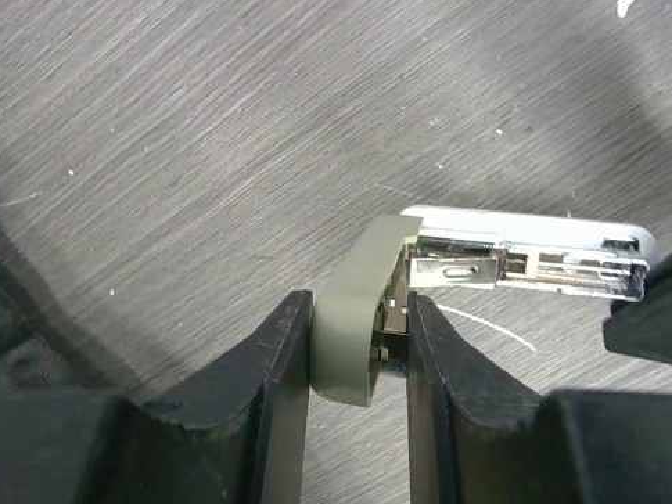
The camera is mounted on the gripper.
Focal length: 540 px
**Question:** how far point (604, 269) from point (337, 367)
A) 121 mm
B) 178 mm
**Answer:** A

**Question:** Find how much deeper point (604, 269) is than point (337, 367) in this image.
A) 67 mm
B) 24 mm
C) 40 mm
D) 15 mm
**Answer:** A

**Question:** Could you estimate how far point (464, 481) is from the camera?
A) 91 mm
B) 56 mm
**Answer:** B

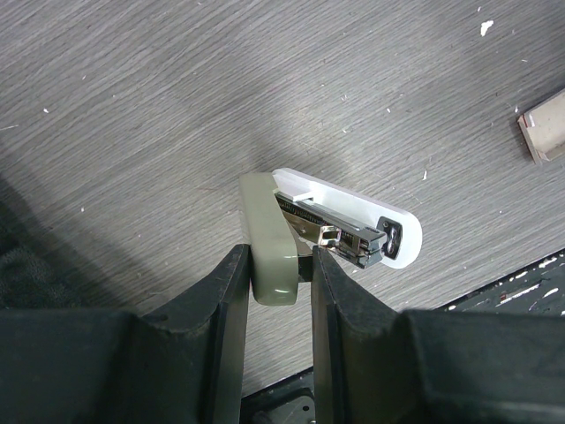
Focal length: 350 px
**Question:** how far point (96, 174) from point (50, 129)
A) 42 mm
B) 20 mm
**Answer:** A

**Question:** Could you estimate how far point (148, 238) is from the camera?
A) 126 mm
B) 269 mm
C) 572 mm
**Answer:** B

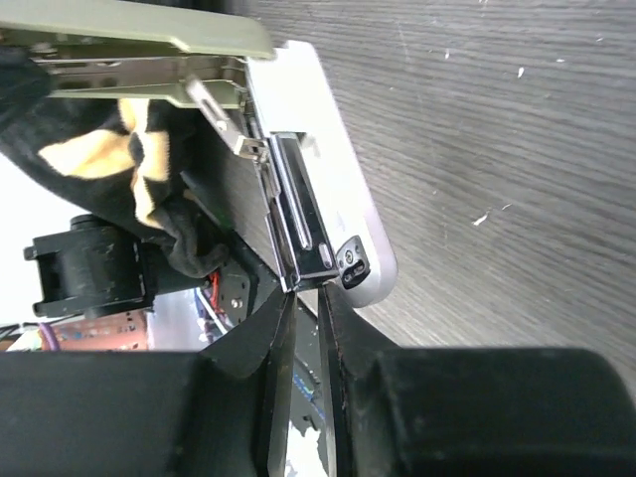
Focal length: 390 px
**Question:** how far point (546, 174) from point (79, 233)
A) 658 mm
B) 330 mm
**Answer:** B

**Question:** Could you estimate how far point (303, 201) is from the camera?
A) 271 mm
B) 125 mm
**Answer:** B

